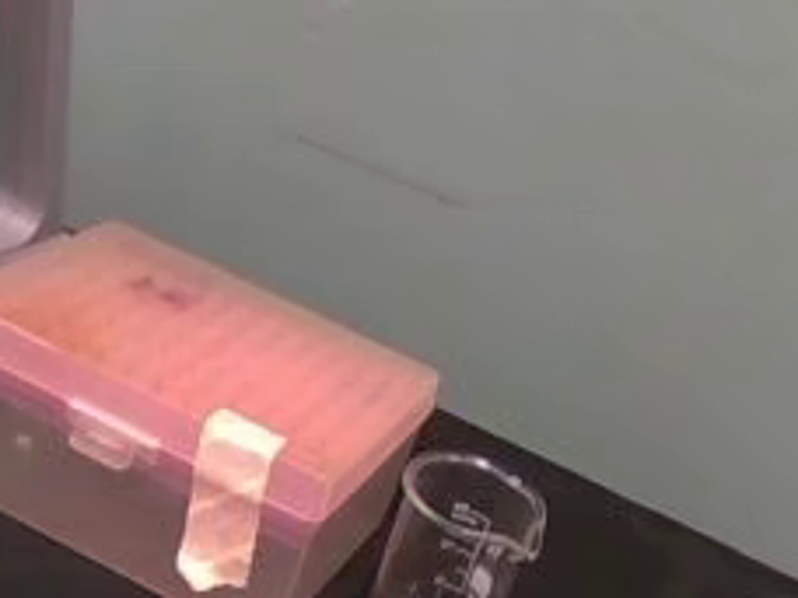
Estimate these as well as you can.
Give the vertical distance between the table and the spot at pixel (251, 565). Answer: Its height is 2.3 cm.
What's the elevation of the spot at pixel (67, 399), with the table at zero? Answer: Its height is 4.4 cm.
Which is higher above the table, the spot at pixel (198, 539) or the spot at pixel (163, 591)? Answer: The spot at pixel (198, 539) is higher.
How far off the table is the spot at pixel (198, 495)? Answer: Its height is 3.6 cm.
